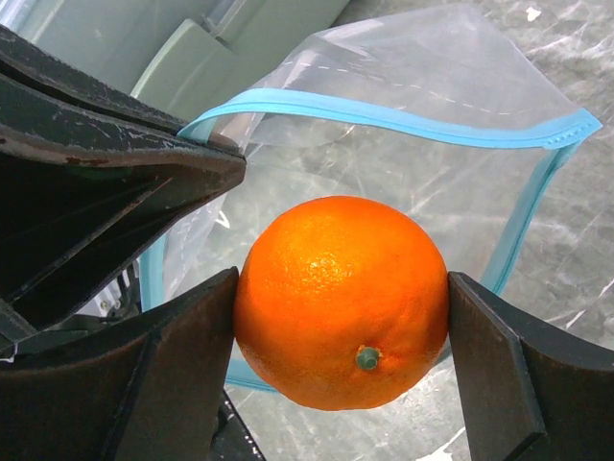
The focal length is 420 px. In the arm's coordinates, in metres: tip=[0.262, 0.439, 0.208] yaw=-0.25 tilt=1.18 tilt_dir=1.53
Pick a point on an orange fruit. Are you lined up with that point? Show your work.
Orange fruit: pixel (341, 312)
Spot straight below the gripper: (345, 280)
Gap right in the image ≈ 0.013 m
Gap up in the image ≈ -0.013 m
Image right, in the arm's axes = (cos(yaw), sin(yaw)) = (cos(-0.25), sin(-0.25)) = (0.969, -0.247)
Image up, in the arm's axes = (-sin(yaw), cos(yaw)) = (0.247, 0.969)
Move = gap right × image right + gap up × image up = 0.013 × (0.969, -0.247) + (-0.013) × (0.247, 0.969) = (0.009, -0.016) m
Goal = tip + move = (0.262, 0.439) + (0.009, -0.016) = (0.271, 0.423) m
Distance to move = √(0.009² + (-0.016)²) = 0.018 m
Lined up (within 0.02 m)? 0.018 < 0.02, so yes
